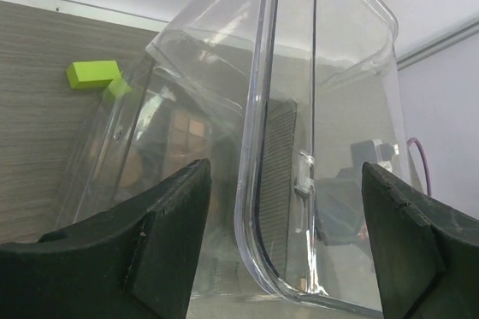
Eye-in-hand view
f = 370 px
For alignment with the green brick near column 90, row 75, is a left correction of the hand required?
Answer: yes
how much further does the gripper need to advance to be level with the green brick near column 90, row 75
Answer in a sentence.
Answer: The approach depth from the fingertips to the green brick near column 90, row 75 is about 22.8 cm.
